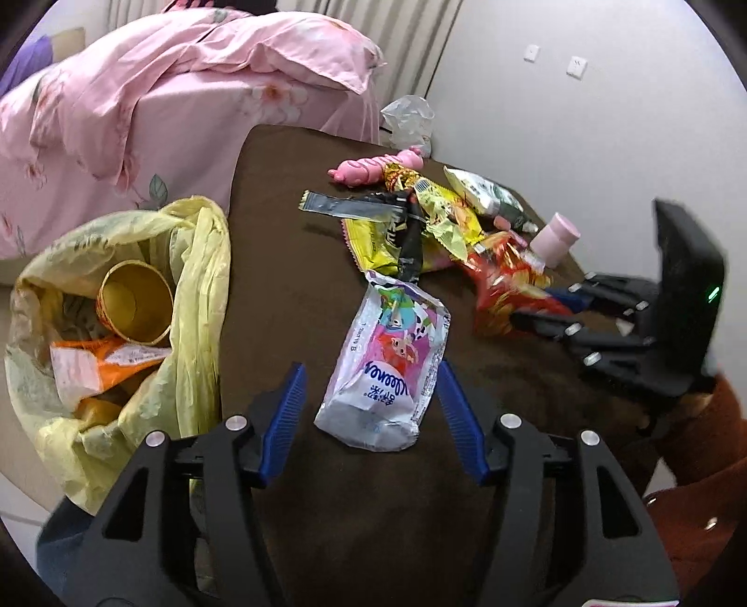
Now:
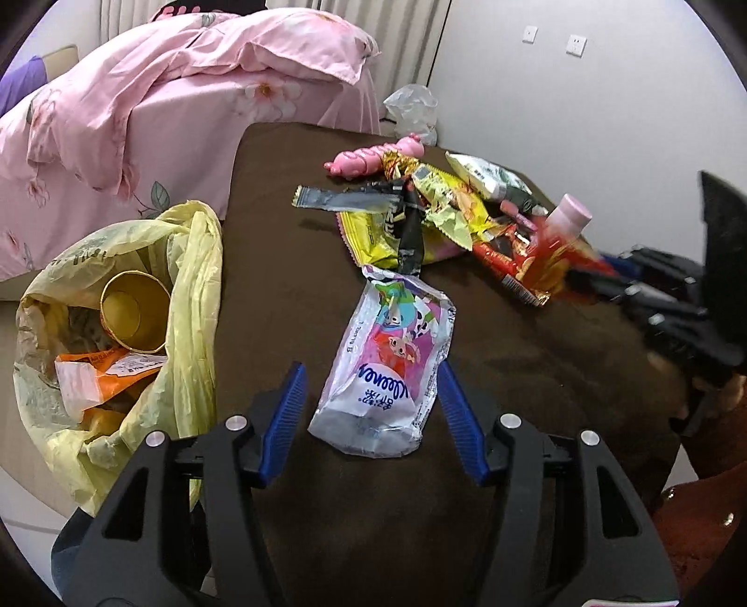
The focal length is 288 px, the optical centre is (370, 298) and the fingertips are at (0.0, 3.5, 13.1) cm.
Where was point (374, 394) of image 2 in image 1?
[378, 389]
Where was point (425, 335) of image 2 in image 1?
[423, 339]
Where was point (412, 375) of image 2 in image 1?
[410, 374]
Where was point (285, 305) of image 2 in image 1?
[291, 305]
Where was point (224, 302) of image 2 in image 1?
[232, 298]
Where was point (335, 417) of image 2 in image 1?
[342, 410]
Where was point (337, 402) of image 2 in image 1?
[345, 396]
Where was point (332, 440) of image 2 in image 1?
[337, 432]
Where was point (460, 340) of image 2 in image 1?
[454, 345]
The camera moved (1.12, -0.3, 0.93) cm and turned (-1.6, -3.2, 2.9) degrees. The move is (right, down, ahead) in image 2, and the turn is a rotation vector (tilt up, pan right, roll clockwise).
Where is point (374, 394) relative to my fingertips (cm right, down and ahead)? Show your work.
In image 1: (378, 389)
Lens distortion: small
With the camera's turn undone = (378, 389) rotated by (1.6, 3.2, -2.9) degrees = (398, 380)
Parallax in x = 398 - 374 = 24 px
Pixels from centre = 398 - 370 = 28 px
Depth = (focal length · move right - pixels from centre · move ahead) / parallax = (288 · 1.12 - 28 · 0.93) / 24 = (322.56 - 26.04) / 24 = 296.52 / 24 = 12.4 cm
Right of the camera ≈ 0.2 cm
Down from the camera ≈ 4.3 cm
Offset = (right, down, depth) - fingertips = (0.2, 4.3, 12.4) - (0.0, 3.5, 13.1) = (0.2, 0.8, -0.7) cm
If I closed now, would that point be between the fingertips? yes
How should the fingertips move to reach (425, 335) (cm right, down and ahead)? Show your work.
In image 1: (423, 339)
Lens distortion: small
With the camera's turn undone = (423, 339) rotated by (1.6, 3.2, -2.9) degrees = (441, 328)
Parallax in x = 441 - 425 = 16 px
Pixels from centre = 441 - 370 = 71 px
Depth = (focal length · move right - pixels from centre · move ahead) / parallax = (288 · 1.12 - 71 · 0.93) / 16 = (322.56 - 66.03) / 16 = 256.53 / 16 = 16.0 cm
Right of the camera = (x - centre x) · depth / focal length = (425 - 370) · 16.0 / 288 = 3.1 cm
Down from the camera = (y - centre y) · depth / focal length = (335 - 298) · 16.0 / 288 = 2.1 cm
Offset = (right, down, depth) - fingertips = (3.1, 2.1, 16.0) - (0.0, 3.5, 13.1) = (3.1, -1.4, 2.9) cm
If I closed now, would that point be between the fingertips? no
